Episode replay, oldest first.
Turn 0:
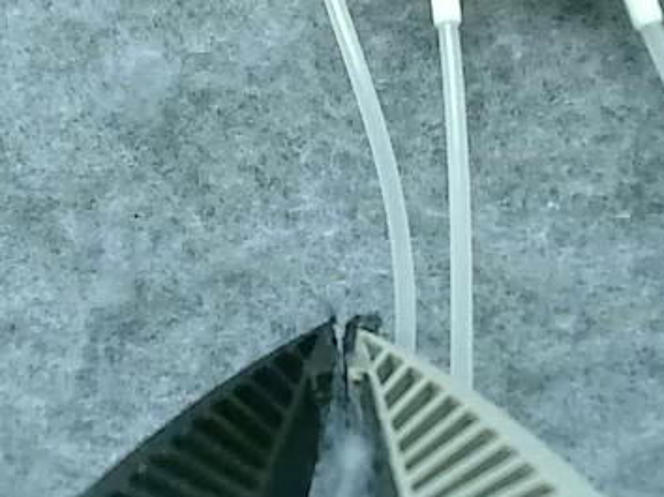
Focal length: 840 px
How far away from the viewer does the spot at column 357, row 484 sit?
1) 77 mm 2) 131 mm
2
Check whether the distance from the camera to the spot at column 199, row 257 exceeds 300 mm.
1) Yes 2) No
2
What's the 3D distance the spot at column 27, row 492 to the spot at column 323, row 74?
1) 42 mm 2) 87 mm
2
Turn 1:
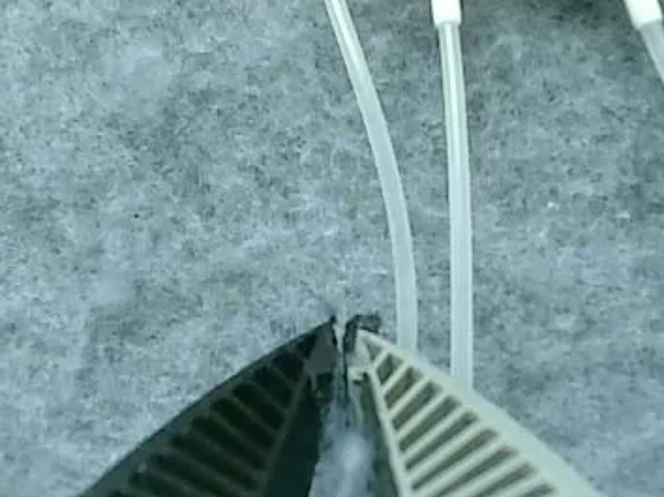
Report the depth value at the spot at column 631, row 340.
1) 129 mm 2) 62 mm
1
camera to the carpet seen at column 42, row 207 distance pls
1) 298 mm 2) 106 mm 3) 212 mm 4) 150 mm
4
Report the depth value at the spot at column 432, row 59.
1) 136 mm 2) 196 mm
1
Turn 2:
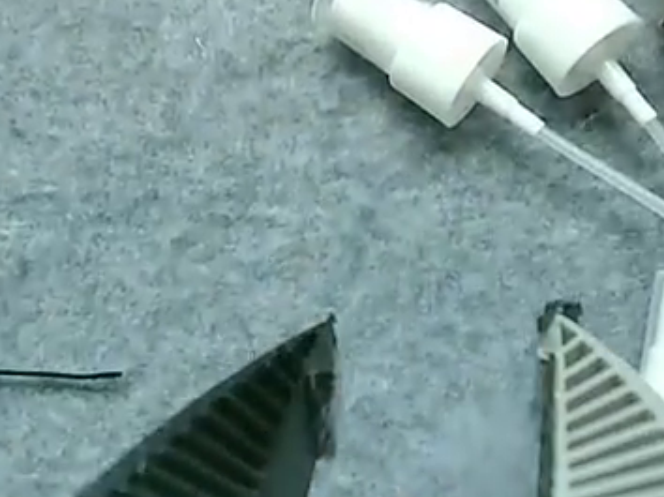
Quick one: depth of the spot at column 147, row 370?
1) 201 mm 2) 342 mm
1
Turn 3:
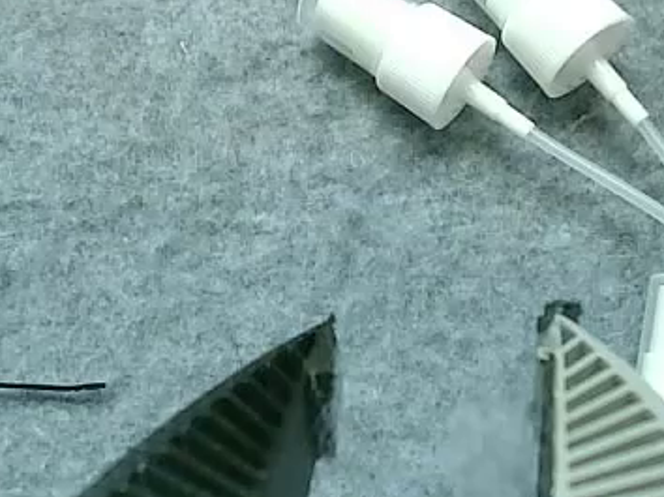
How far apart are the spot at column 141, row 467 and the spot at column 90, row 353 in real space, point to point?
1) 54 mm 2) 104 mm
2
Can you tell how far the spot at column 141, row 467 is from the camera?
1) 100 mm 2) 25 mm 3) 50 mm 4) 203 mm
1
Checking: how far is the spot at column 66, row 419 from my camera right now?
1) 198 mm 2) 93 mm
1
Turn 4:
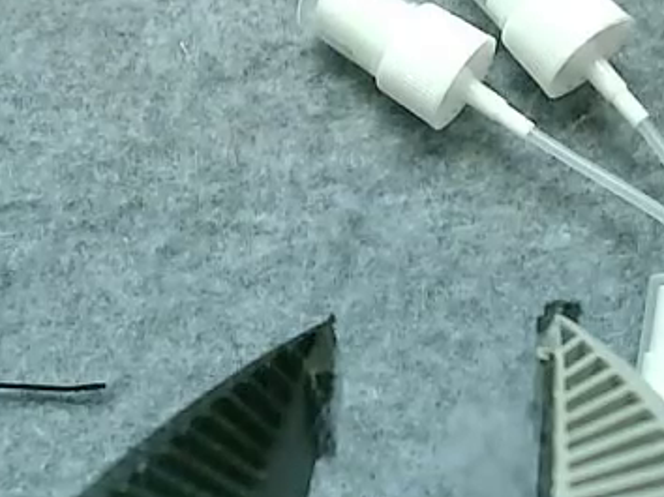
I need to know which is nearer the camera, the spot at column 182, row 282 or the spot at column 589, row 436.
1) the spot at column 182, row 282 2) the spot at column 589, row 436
2
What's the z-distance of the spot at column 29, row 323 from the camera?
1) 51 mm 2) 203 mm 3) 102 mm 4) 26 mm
2
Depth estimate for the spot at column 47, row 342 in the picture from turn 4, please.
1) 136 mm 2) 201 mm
2
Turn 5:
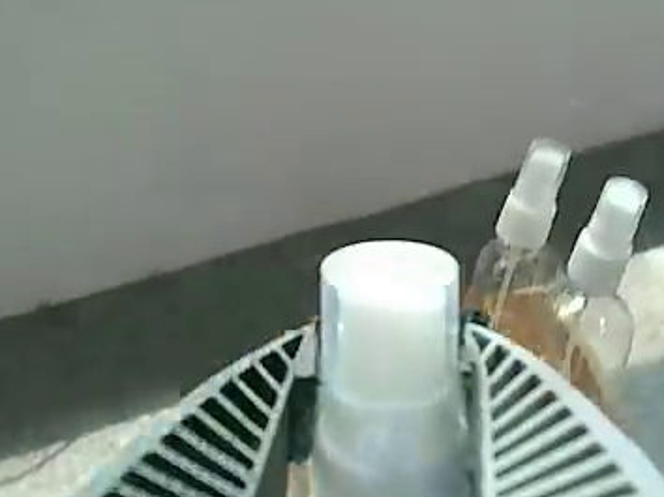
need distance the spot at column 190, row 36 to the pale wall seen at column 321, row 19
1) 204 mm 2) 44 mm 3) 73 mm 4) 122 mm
3
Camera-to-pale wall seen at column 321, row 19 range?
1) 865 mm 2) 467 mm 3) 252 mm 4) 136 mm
2
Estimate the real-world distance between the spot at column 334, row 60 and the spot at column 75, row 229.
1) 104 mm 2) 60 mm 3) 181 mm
3
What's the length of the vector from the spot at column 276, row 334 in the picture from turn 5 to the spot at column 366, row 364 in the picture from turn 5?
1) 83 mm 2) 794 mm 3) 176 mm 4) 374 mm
4
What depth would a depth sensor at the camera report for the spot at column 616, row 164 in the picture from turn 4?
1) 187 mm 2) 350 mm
1
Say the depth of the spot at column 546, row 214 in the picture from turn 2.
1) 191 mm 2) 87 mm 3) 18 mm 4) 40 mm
1
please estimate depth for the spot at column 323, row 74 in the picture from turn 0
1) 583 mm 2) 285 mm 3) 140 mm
3
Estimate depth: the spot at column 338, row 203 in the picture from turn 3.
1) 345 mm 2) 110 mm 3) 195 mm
3
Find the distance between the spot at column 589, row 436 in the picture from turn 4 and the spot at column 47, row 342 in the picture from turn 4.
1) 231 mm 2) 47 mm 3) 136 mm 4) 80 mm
3
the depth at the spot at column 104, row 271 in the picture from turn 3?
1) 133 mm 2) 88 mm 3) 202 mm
3
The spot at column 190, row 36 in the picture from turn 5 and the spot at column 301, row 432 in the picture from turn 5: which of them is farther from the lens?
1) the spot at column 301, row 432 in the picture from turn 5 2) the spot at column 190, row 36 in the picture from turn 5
2
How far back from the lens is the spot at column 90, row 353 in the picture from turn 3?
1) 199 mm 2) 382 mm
1
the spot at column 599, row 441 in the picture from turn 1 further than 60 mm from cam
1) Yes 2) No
1
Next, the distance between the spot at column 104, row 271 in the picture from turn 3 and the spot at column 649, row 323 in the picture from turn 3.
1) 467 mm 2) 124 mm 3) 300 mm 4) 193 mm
2
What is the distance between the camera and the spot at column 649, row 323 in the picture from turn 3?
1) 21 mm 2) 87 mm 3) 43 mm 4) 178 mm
4
